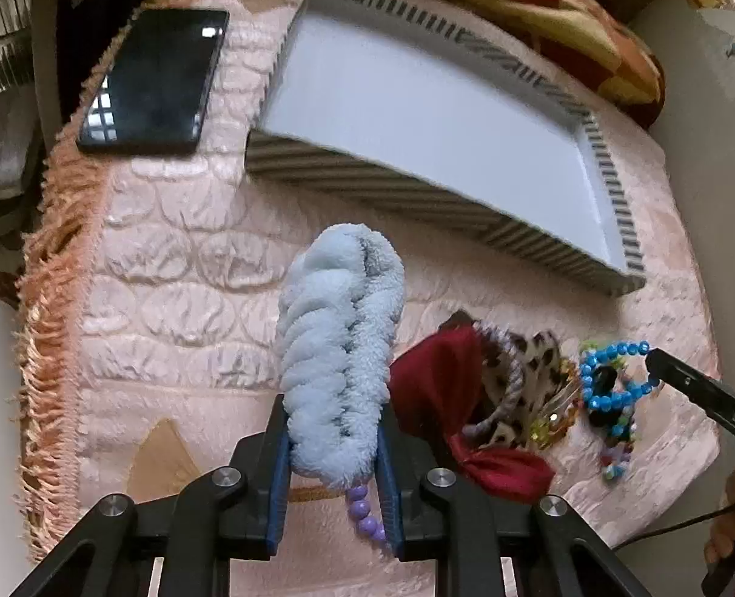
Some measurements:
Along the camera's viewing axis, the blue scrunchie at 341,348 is 107 mm out.
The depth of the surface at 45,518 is 95 mm.
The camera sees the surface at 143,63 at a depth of 176 mm.
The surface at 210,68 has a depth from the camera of 193 mm.
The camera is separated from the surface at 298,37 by 238 mm.
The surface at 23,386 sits 115 mm from the camera.
